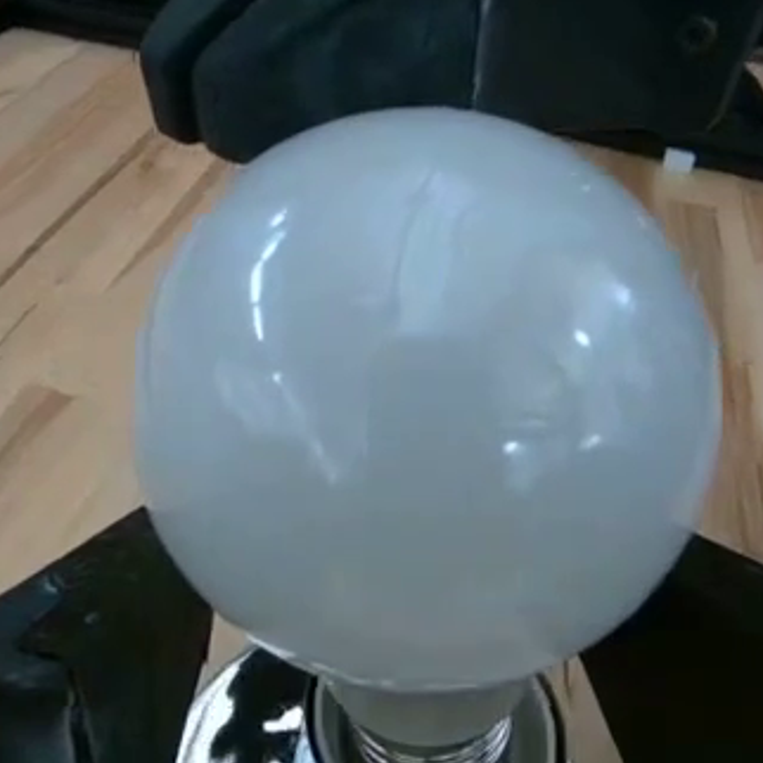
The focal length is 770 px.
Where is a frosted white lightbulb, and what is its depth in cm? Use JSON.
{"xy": [425, 430], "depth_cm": 6.1}
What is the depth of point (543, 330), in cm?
6.2
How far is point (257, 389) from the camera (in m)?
0.07
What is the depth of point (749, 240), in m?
0.37
